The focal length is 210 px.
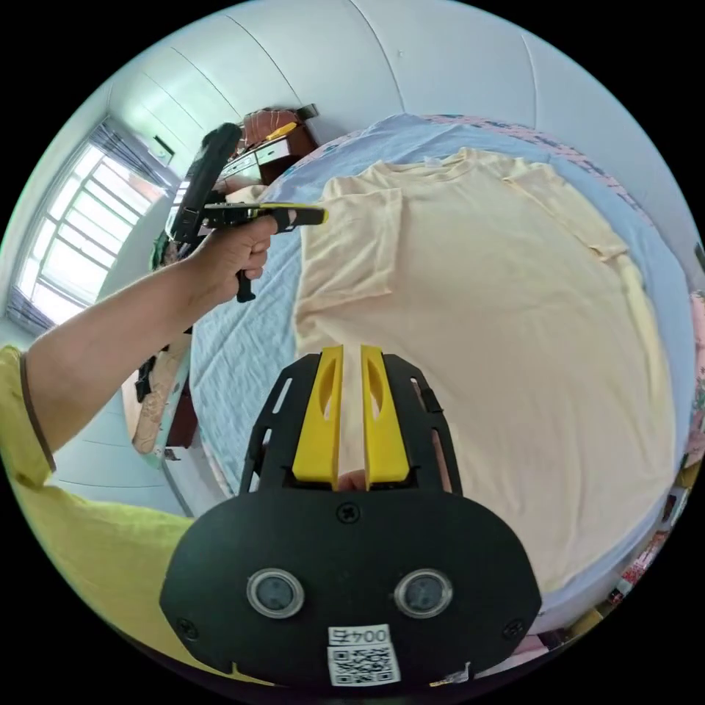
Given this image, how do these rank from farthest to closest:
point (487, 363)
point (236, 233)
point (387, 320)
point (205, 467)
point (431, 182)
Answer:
point (205, 467), point (431, 182), point (387, 320), point (487, 363), point (236, 233)

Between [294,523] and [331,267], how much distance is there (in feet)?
0.944

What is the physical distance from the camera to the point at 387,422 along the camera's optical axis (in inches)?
2.95

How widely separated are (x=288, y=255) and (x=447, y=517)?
376mm

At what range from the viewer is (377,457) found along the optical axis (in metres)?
0.064

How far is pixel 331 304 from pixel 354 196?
230mm

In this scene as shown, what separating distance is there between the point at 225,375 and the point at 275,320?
0.415 ft

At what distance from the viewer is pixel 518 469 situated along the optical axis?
0.141 m

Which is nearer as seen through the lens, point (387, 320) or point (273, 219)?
point (273, 219)

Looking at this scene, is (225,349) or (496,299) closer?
(496,299)

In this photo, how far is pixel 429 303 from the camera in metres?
0.218

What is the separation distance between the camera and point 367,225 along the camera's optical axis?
0.279 m

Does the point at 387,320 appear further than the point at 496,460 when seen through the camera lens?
Yes

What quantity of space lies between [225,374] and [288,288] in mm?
172

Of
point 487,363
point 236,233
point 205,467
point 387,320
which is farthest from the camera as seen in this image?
point 205,467

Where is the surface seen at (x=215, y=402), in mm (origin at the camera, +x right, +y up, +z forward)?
(-227, -74, 284)

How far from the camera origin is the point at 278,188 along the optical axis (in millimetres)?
414

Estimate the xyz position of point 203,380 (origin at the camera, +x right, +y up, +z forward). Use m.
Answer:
(-0.276, -0.042, 0.311)

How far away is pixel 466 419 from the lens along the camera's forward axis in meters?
0.173

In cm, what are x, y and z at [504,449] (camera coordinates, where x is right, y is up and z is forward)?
(14.3, -8.8, 15.2)

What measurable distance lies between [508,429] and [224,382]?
0.381 m

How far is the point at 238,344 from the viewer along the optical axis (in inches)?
11.82

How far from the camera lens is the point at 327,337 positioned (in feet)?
0.797
